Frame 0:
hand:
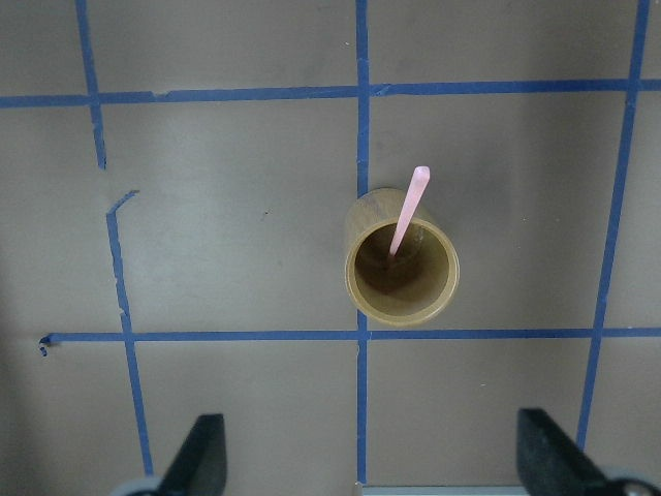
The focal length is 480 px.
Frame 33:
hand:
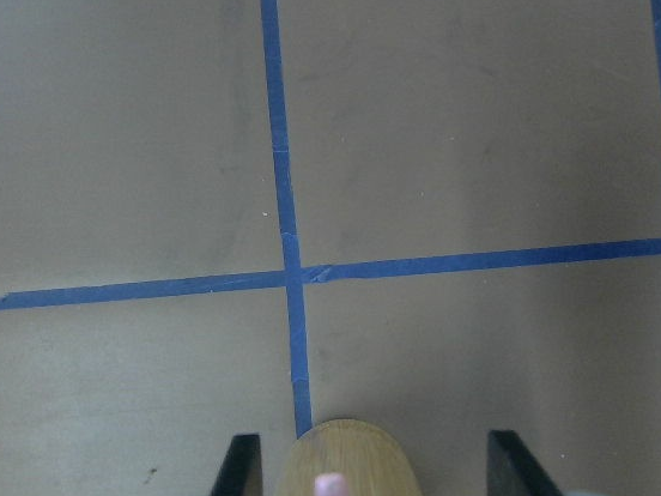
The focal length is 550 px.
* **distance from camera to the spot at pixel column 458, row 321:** 13 inches.
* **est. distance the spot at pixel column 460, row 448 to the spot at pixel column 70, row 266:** 10 inches.
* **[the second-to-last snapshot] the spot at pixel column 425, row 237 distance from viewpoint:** 17 inches.
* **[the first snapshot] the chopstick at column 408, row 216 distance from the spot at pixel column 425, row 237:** 5 inches.
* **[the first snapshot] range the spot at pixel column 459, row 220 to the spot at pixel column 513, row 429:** 10 inches.
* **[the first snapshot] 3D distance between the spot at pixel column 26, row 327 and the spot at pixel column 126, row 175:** 8 inches.
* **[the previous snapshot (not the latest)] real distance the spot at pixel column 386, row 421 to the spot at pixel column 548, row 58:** 16 inches.
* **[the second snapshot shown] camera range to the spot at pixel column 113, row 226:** 13 inches.
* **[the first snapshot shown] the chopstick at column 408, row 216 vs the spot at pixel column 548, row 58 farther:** The spot at pixel column 548, row 58.
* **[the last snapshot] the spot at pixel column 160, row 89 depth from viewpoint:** 13 inches.
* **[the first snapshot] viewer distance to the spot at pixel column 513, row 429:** 21 inches.
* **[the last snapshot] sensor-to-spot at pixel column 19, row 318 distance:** 13 inches.
